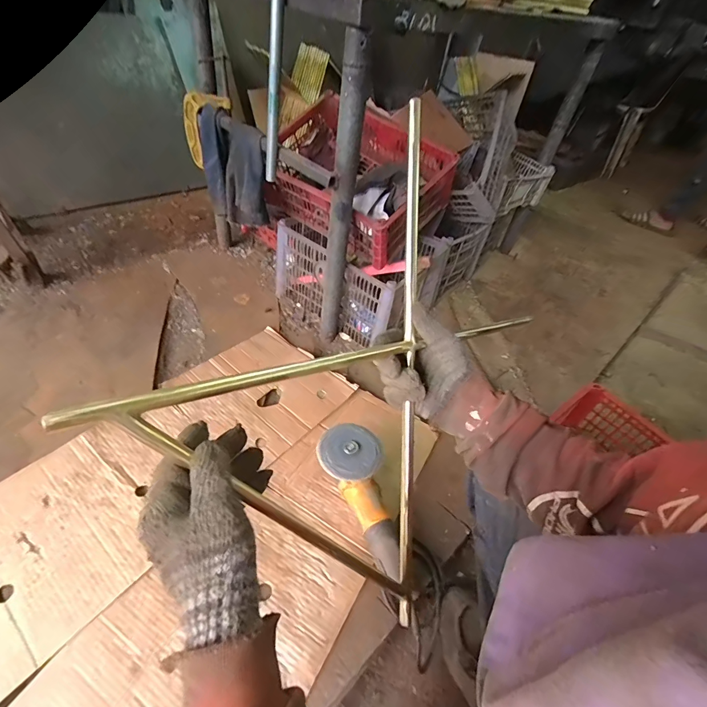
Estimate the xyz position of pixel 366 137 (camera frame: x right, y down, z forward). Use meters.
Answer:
(0.034, -0.570, 0.973)

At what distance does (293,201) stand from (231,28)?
3.734 ft

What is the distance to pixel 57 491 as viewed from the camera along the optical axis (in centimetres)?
67.3

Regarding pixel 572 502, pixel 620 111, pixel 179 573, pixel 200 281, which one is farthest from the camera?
pixel 620 111

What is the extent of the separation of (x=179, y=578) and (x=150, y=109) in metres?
1.643

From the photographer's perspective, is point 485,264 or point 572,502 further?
point 485,264

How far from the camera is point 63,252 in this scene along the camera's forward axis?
1.151 meters

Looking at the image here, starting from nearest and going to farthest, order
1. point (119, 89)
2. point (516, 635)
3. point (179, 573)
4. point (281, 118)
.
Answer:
point (179, 573) < point (516, 635) < point (119, 89) < point (281, 118)

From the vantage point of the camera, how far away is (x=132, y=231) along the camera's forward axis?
1.270 meters

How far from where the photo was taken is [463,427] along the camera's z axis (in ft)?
1.487

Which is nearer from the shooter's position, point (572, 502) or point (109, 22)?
point (572, 502)

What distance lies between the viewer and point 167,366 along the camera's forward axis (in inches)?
36.19

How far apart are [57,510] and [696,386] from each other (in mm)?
1652

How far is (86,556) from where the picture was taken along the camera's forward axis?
609mm

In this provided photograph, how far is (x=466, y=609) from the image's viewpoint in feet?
1.952

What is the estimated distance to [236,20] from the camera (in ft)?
4.819

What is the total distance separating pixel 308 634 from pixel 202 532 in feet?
1.429

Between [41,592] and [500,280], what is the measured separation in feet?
4.752

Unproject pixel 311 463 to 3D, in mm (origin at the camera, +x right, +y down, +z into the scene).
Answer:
(-89, 231, 777)

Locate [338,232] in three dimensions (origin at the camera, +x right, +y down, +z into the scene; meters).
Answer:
(-0.032, -0.266, 0.812)

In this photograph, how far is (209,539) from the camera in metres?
0.261

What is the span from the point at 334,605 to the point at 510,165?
55.40 inches

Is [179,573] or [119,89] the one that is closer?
[179,573]
